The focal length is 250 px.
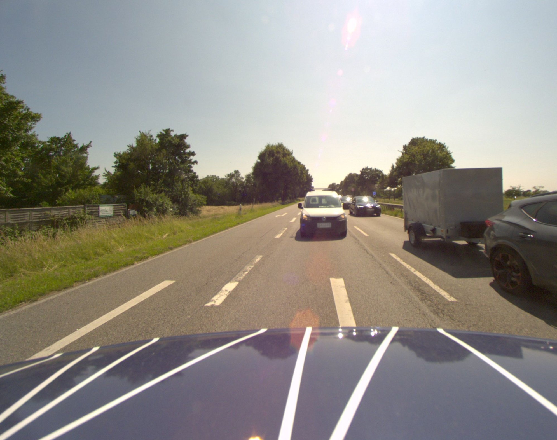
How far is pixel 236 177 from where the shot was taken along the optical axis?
78525 mm

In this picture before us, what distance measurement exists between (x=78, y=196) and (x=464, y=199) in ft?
93.9

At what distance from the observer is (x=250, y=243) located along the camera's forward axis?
31.6 ft

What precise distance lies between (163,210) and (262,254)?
19744 millimetres

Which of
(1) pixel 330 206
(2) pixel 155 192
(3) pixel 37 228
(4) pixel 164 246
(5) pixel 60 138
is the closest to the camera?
(4) pixel 164 246

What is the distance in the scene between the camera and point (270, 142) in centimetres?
5646

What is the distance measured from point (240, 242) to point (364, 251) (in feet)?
15.4

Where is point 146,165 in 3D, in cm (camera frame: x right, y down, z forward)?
(-1325, -572, 2764)

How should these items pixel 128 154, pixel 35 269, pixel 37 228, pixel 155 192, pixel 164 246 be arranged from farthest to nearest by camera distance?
pixel 128 154 → pixel 155 192 → pixel 37 228 → pixel 164 246 → pixel 35 269

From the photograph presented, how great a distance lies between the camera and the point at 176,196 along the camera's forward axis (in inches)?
1101

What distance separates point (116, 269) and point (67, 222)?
12998 mm

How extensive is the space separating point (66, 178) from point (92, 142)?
11.4 m

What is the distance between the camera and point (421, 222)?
6563 mm

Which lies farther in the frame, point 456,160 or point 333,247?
point 456,160

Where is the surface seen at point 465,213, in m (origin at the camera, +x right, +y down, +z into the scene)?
(4.68, -0.16, 5.82)

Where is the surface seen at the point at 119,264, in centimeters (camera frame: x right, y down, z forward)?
(-405, 112, 732)

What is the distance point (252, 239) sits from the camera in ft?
34.6

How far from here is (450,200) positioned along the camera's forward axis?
5.86 metres

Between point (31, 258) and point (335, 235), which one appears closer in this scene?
point (31, 258)

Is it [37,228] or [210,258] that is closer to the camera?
[210,258]

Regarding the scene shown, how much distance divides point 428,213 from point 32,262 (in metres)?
10.0

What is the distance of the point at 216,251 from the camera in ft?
27.7

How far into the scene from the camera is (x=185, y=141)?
31.7 m
